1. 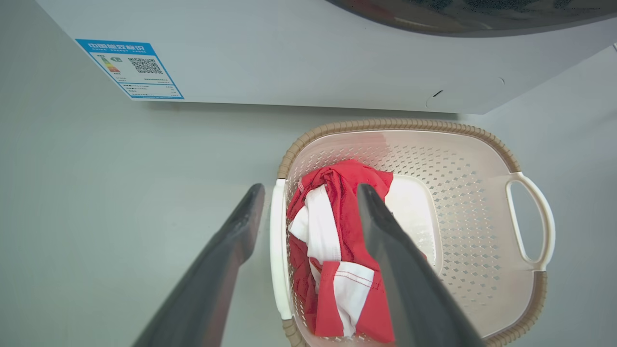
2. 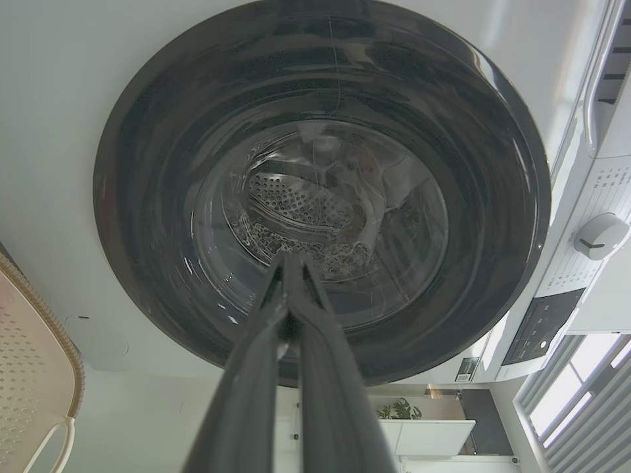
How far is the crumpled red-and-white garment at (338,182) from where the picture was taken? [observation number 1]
11 inches

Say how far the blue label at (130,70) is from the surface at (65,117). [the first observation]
6 inches

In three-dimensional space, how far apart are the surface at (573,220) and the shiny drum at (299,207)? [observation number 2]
12 inches

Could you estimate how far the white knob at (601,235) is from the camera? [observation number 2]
15 inches

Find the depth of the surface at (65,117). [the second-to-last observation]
13 inches

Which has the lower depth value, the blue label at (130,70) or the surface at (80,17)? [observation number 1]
the surface at (80,17)

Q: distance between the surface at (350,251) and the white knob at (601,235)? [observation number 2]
11 inches

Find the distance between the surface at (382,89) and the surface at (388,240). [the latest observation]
7 inches

